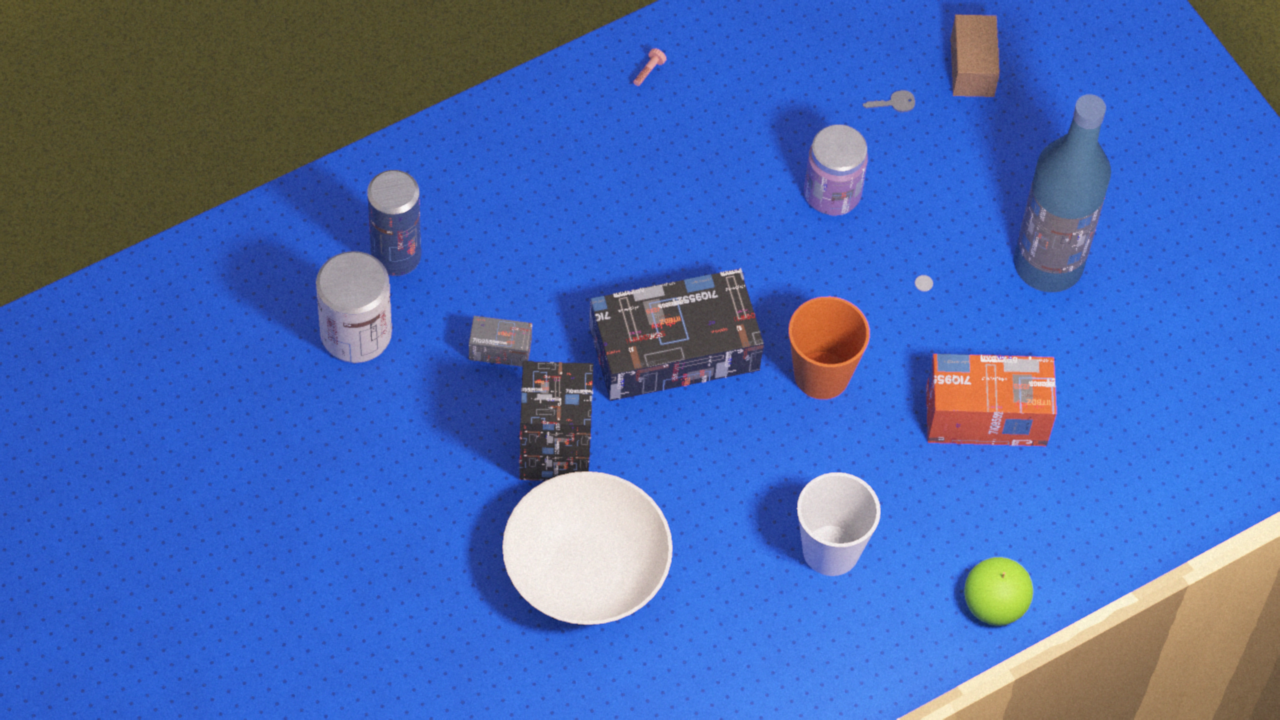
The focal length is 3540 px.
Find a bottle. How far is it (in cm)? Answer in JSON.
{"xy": [1064, 203], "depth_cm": 359.1}
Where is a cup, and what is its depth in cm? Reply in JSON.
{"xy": [826, 345], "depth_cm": 368.7}
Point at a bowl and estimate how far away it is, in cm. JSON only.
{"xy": [587, 548], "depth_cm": 357.6}
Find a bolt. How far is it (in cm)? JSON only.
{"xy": [654, 60], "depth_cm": 385.4}
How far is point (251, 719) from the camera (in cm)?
347.7
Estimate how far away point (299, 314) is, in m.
3.700
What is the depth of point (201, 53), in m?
4.645
